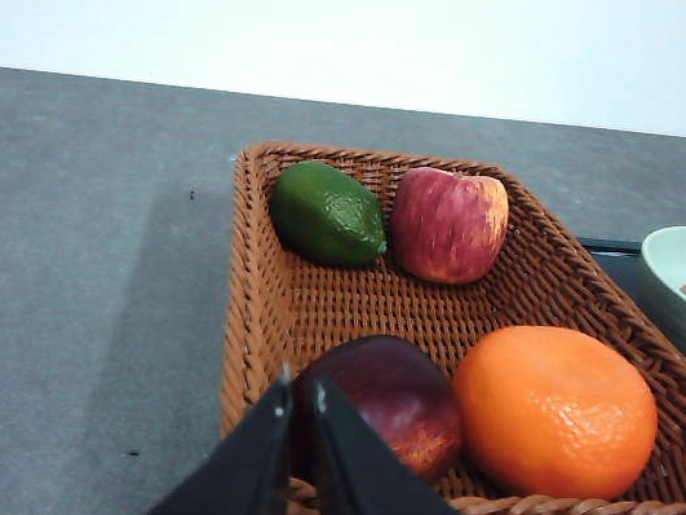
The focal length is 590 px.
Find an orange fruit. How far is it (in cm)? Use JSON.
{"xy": [557, 410], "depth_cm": 21.2}
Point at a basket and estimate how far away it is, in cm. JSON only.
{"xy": [296, 307], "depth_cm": 33.7}
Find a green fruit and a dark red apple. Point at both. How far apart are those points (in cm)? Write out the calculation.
Green fruit: pixel (327, 216), depth: about 35.0 cm
Dark red apple: pixel (448, 219), depth: about 33.7 cm
Gap in the image plane: about 6.9 cm
Depth gap = 35.0 - 33.7 = 1.3 cm
Distance = sqrt(gap in the image plane^2 + depth gap^2) = sqrt(6.9^2 + 1.3^2) = 7.0 cm
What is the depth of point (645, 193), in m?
0.597
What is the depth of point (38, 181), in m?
0.446
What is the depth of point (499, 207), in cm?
34.6
